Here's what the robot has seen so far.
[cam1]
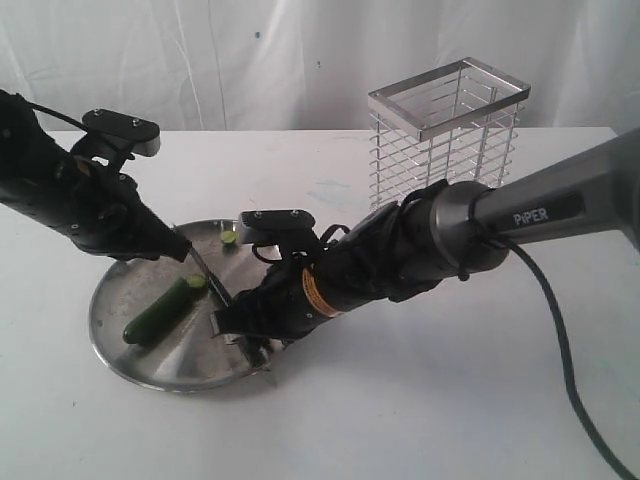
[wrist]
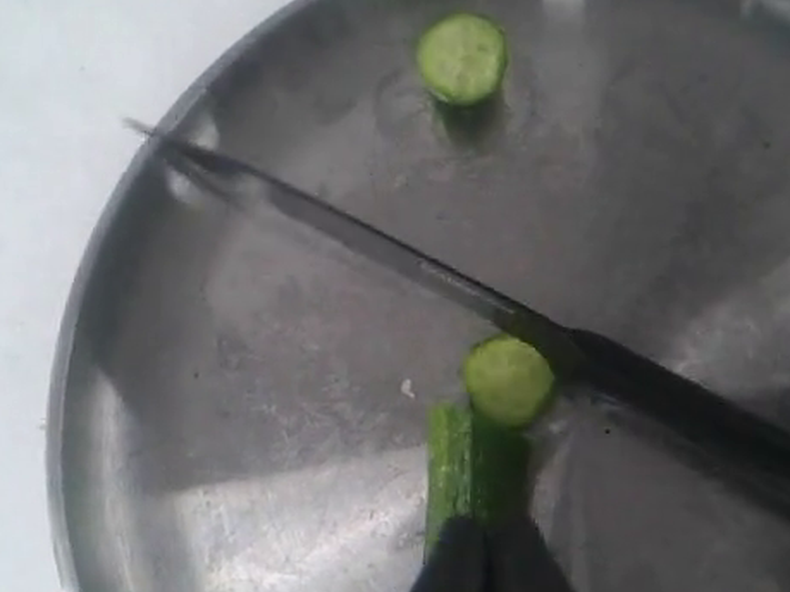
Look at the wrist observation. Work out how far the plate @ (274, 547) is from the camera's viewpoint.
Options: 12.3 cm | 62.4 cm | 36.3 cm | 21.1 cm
21.1 cm
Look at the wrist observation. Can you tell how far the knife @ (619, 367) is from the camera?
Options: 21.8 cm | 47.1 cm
21.8 cm
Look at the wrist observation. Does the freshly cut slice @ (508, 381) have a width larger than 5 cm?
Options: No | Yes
No
